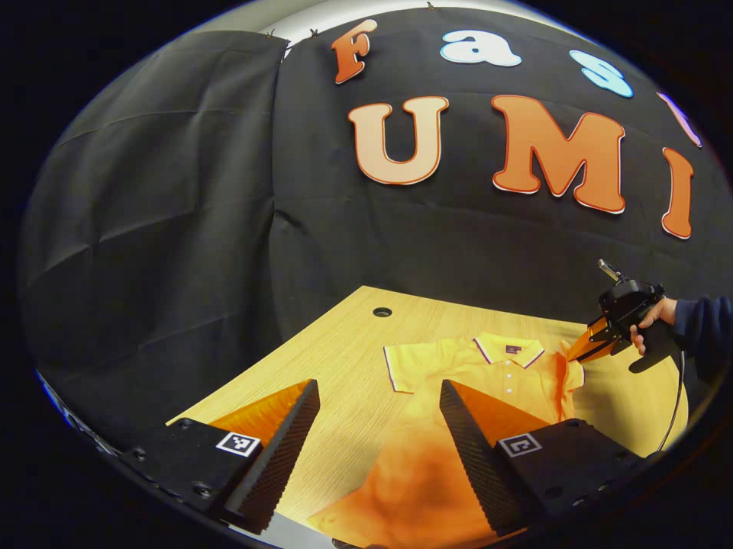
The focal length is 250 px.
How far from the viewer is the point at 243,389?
0.367m

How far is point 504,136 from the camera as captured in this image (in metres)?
0.430

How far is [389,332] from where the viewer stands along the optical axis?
59.7cm

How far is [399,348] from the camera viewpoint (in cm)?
52.6

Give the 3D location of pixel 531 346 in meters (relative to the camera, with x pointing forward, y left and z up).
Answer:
(0.473, -0.399, -0.199)

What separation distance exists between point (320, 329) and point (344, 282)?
255 millimetres

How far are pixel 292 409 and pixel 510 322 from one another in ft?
2.252

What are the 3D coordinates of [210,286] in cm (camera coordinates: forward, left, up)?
(63.2, 47.4, -3.8)

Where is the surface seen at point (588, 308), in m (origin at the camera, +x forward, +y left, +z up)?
(0.454, -0.602, -0.102)

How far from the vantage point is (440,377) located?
0.423 metres

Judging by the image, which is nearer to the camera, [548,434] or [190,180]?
[548,434]

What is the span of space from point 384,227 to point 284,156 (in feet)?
1.486

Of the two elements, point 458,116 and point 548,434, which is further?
point 458,116

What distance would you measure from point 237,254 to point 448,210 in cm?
64.5

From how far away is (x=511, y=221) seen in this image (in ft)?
1.733

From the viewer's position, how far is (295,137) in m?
0.677

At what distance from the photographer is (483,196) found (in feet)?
1.727

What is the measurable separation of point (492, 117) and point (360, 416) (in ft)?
2.546

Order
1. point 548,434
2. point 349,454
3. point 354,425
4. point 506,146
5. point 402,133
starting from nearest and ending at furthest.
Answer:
point 548,434 < point 349,454 < point 354,425 < point 506,146 < point 402,133

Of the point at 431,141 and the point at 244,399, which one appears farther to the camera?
the point at 431,141

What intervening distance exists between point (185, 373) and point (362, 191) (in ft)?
2.798

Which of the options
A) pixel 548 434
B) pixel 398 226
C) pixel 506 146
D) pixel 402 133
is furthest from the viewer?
pixel 398 226

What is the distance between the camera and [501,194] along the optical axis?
1.647ft
